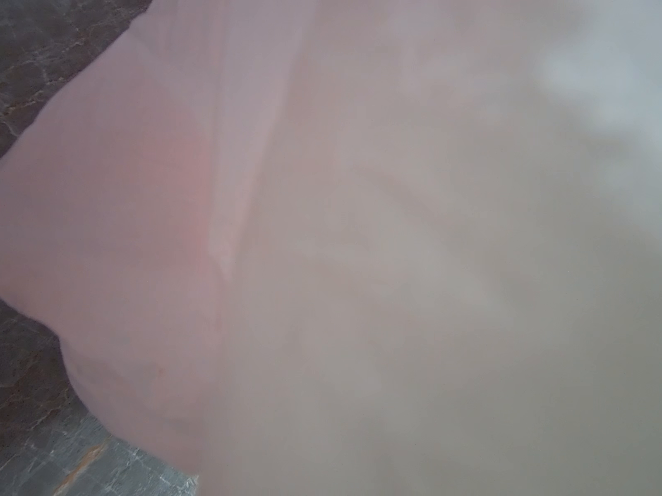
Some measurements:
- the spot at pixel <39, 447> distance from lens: 15.0 centimeters
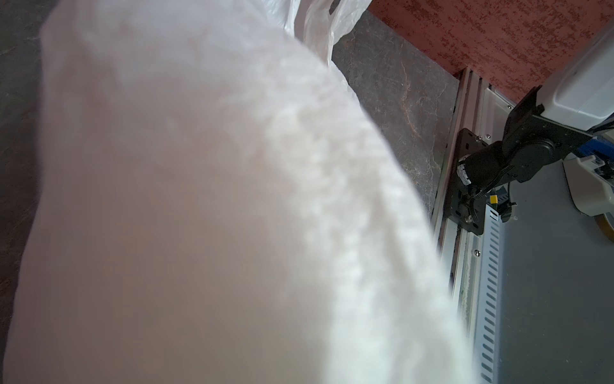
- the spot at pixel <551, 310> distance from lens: 35.0 centimeters
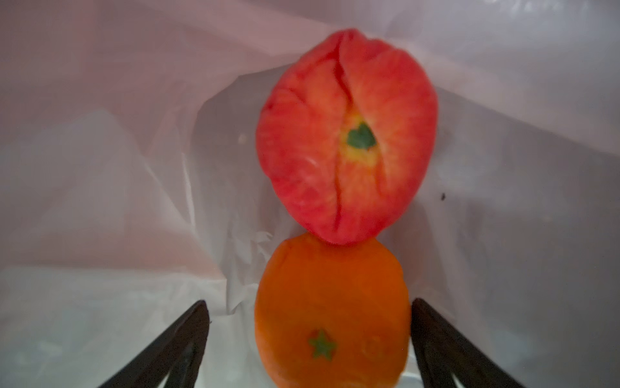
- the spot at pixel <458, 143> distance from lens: 11.4 centimeters
